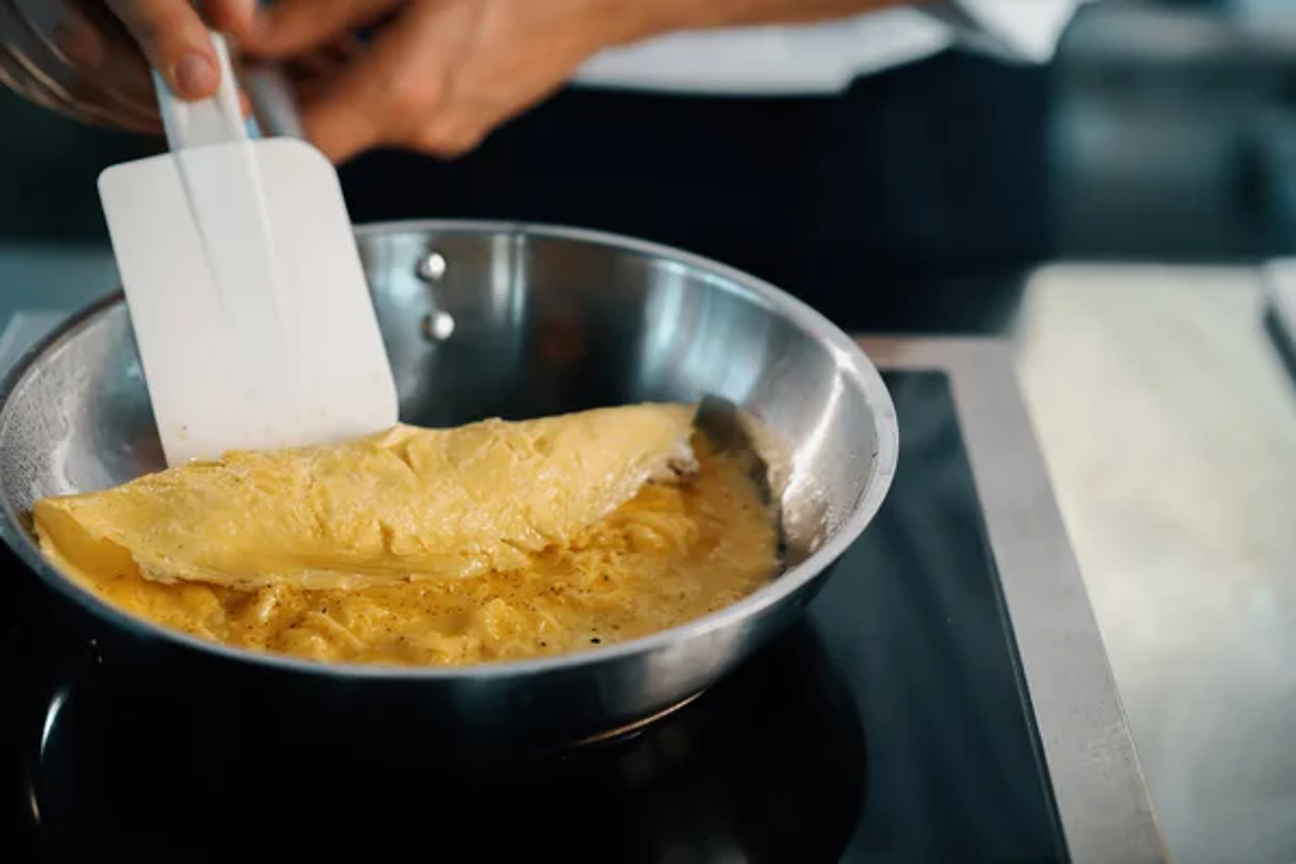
1. From this vantage point, how far off is the folded omelette located at column 372, row 502 (centimetres)? A rough figure will do. Use a full sentence.
The scene depth at the folded omelette located at column 372, row 502 is 64 cm.
2. How far should the jaws open to grab the white spatula (centimetres)? A rough figure will do. Use a full sentence.
For the white spatula, the width is 7 cm.
3. How far off is the white spatula from whoever took this picture (centimetres)? A rough figure will do. Use a full sentence.
The estimated depth of the white spatula from the camera is 66 cm.
